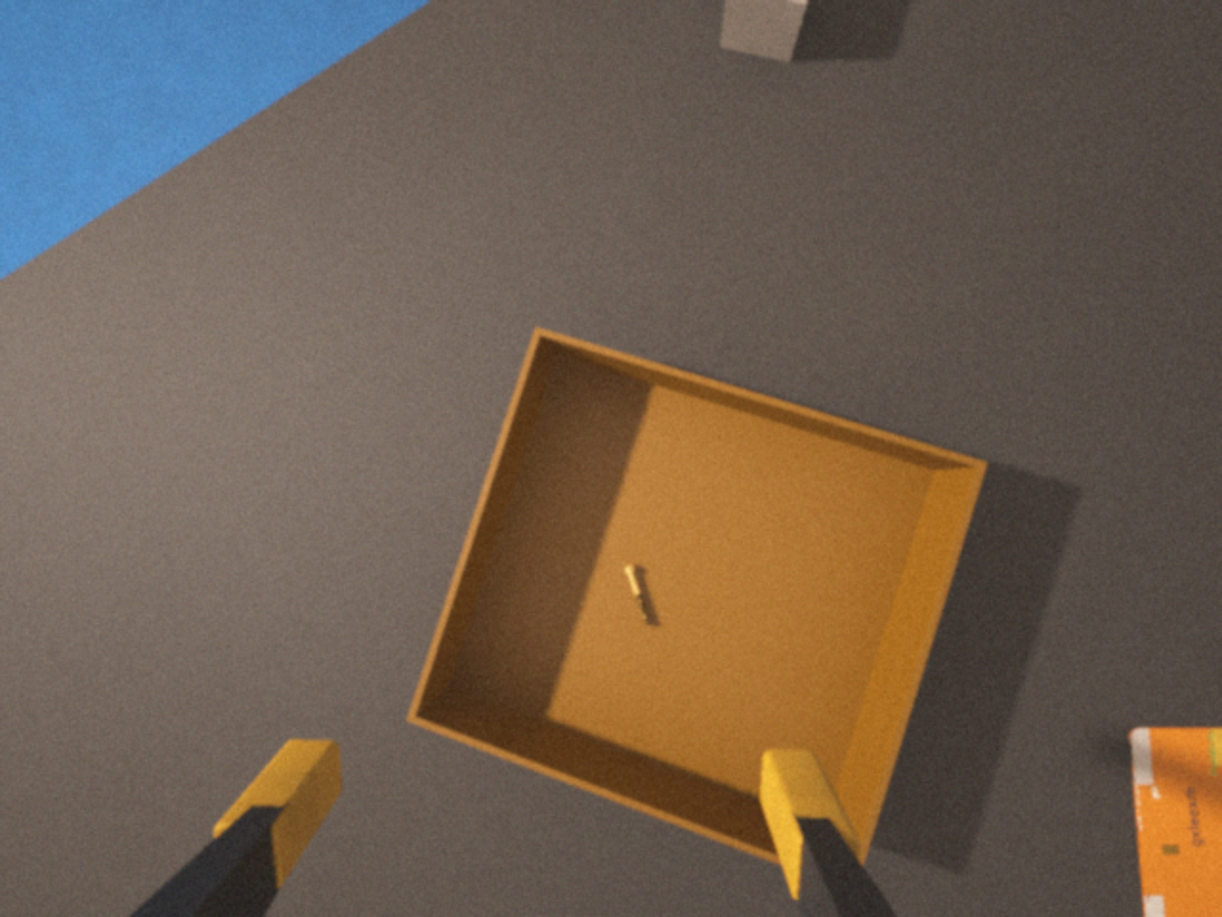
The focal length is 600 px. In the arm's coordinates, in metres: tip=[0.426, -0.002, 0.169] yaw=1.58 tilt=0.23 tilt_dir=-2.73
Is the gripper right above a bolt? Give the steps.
Bolt: at (638, 593)
Spot straight below the gripper: (620, 605)
Offset right in the image ≈ 0.008 m
Offset up in the image ≈ 0.007 m
Image right, in the arm's axes = (cos(yaw), sin(yaw)) = (cos(1.58), sin(1.58)) = (-0.009, 1.000)
Image up, in the arm's axes = (-sin(yaw), cos(yaw)) = (-1.000, -0.009)
Move = offset right * image right + offset up * image up = 0.008 * (-0.009, 1.000) + 0.007 * (-1.000, -0.009) = (-0.007, 0.008) m
New position = tip + move = (0.426, -0.002) + (-0.007, 0.008) = (0.419, 0.006) m
Distance to move = sqrt((-0.007)^2 + 0.008^2) = 0.011 m
Lined up (within 0.02 m)? 0.011 < 0.02, so yes
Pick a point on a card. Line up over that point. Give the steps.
Card: at (1179, 820)
Spot straight below the gripper: (620, 605)
Offset right in the image ≈ 0.218 m
Offset up in the image ≈ -0.074 m
Image right, in the arm's axes = (cos(yaw), sin(yaw)) = (cos(1.58), sin(1.58)) = (-0.009, 1.000)
Image up, in the arm's axes = (-sin(yaw), cos(yaw)) = (-1.000, -0.009)
Move = offset right * image right + offset up * image up = 0.218 * (-0.009, 1.000) + (-0.074) * (-1.000, -0.009) = (0.072, 0.219) m
New position = tip + move = (0.426, -0.002) + (0.072, 0.219) = (0.498, 0.217) m
Distance to move = sqrt(0.072^2 + 0.219^2) = 0.231 m
Lined up before the move (within 0.02 m)? 0.231 >= 0.02, so no
